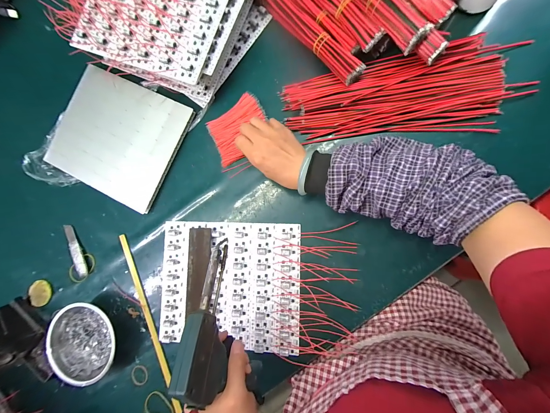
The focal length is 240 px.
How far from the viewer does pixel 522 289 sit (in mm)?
202

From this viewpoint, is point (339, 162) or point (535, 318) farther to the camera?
point (339, 162)

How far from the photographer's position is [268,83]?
0.429 m

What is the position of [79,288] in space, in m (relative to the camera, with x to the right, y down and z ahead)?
(-0.377, 0.159, 0.467)

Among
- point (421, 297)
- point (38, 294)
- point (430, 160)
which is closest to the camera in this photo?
point (430, 160)

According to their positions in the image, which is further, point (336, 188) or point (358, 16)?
point (358, 16)

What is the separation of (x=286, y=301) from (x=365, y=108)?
1.077ft

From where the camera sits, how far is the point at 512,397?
167 millimetres

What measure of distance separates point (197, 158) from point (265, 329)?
1.035ft

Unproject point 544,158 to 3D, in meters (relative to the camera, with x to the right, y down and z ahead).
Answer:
(0.381, -0.068, 0.341)

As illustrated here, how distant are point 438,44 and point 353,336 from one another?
456mm

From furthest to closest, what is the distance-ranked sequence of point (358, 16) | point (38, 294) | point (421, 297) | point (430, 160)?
point (38, 294) > point (421, 297) > point (358, 16) > point (430, 160)

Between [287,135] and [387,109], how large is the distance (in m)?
0.168

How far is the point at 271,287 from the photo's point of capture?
396mm

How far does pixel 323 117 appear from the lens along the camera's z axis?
397mm

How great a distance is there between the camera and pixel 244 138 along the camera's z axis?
0.357m

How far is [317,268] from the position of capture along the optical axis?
1.233ft

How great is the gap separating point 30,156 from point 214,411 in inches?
21.19

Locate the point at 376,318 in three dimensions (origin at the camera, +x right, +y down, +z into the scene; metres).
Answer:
(0.168, 0.184, 0.398)

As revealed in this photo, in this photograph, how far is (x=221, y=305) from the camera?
409mm

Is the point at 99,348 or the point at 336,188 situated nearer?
the point at 336,188

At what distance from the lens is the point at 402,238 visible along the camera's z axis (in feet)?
1.196

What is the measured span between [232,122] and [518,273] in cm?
40.7
